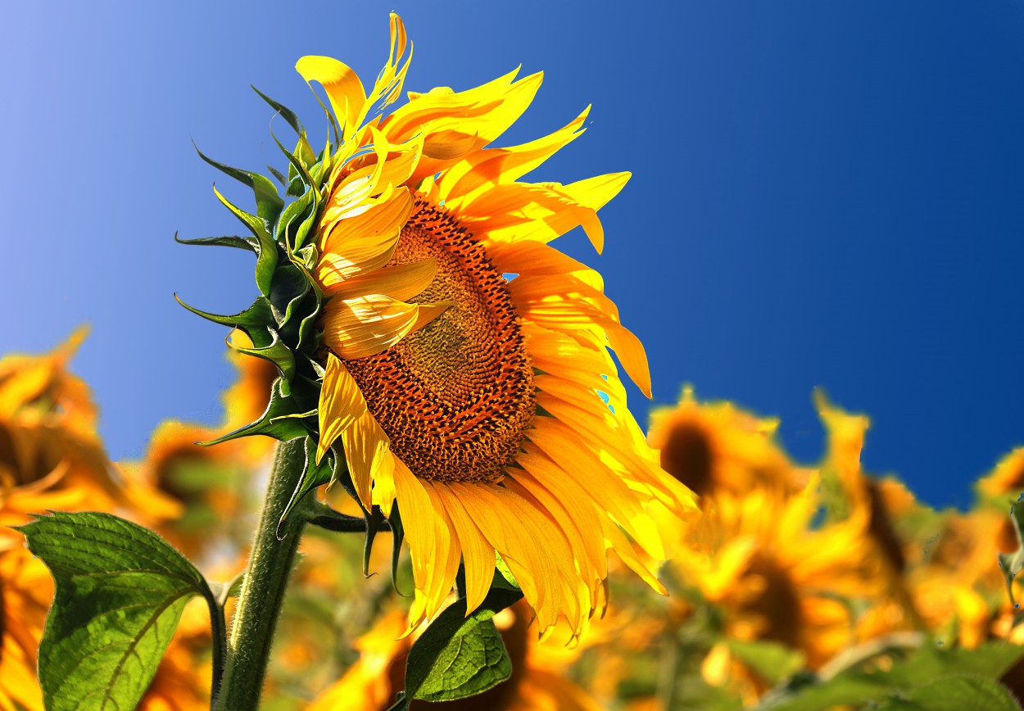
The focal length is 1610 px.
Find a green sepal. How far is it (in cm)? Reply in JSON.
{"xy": [265, 243], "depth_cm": 56.3}
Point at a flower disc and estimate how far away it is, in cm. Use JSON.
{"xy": [454, 364], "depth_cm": 64.8}
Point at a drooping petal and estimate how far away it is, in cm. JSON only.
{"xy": [427, 542], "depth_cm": 57.7}
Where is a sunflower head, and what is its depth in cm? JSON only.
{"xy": [454, 338], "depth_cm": 65.1}
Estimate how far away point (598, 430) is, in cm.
66.4
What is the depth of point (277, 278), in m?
0.572
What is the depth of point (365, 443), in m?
0.559
